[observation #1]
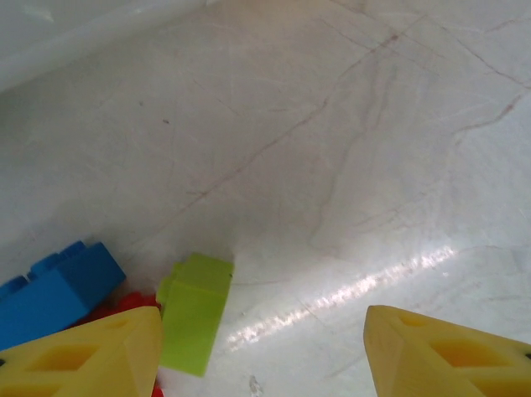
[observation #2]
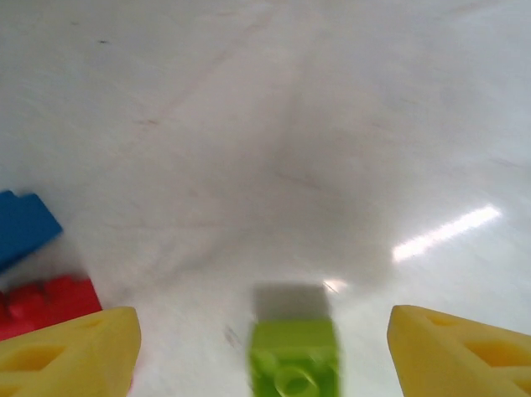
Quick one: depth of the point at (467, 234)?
11.9 centimeters

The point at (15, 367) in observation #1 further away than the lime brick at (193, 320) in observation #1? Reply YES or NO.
NO

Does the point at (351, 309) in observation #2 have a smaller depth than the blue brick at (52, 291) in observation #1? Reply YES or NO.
NO

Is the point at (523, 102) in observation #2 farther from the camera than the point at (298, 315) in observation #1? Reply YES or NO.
NO

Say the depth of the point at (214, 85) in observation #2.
11.5 centimeters

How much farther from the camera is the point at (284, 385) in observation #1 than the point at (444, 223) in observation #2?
2.9 centimeters

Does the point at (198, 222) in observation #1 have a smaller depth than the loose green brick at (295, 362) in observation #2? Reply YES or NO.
NO

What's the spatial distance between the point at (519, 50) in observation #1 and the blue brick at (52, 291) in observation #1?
19.1 centimeters

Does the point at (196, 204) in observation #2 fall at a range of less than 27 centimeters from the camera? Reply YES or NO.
YES

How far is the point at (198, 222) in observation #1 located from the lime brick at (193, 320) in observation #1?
4.1 centimeters

